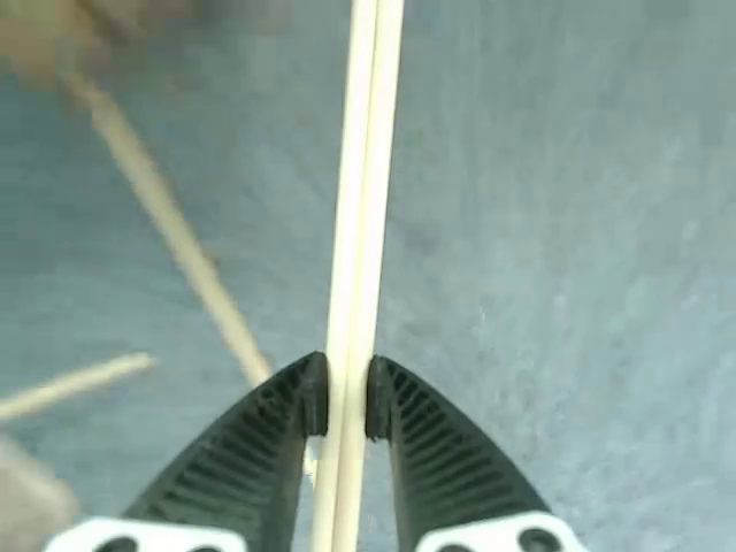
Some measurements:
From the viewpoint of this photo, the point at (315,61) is 208 mm away.
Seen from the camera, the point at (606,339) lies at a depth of 220 mm.
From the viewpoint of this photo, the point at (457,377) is 220 mm away.
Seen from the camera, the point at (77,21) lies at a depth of 206 mm.
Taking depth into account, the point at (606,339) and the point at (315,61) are 166 mm apart.
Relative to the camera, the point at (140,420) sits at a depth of 219 mm.
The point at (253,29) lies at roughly 207 mm from the camera.
